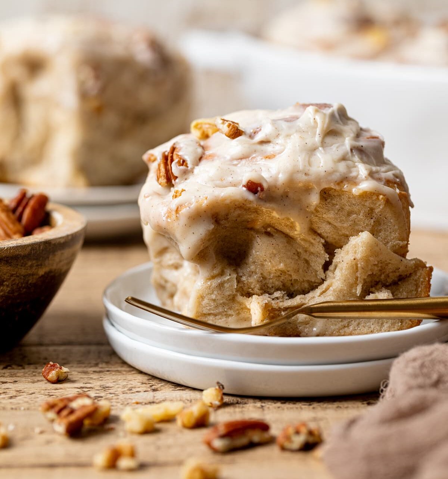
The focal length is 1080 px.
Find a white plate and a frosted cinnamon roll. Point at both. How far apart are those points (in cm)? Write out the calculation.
White plate: at (249, 370), depth ≈ 33.2 cm
Frosted cinnamon roll: at (277, 221), depth ≈ 35.4 cm
Offset in the image plane ≈ 4.8 cm
Depth offset = 35.4 - 33.2 = 2.2 cm
Total distance = sqrt(offset in the image plane^2 + depth offset^2) = sqrt(4.8^2 + 2.2^2) = 5.3 cm
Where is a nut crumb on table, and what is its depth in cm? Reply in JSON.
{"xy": [75, 413], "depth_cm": 31.5}
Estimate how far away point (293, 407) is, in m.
0.331
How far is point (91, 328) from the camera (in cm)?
42.5
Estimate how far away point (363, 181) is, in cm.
34.9
